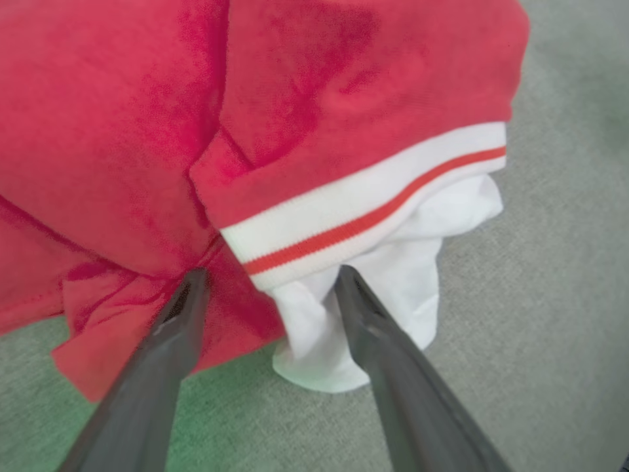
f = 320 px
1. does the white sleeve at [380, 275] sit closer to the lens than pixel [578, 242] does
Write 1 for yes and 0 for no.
1
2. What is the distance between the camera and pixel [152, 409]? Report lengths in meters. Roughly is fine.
0.06 m from the camera.
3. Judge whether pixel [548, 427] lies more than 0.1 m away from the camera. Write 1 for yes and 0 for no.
1
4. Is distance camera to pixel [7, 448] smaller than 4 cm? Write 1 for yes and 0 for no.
0
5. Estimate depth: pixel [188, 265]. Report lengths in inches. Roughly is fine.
Pixel [188, 265] sits about 4 in away.
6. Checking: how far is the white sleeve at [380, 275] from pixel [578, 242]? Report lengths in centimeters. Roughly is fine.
~15 cm
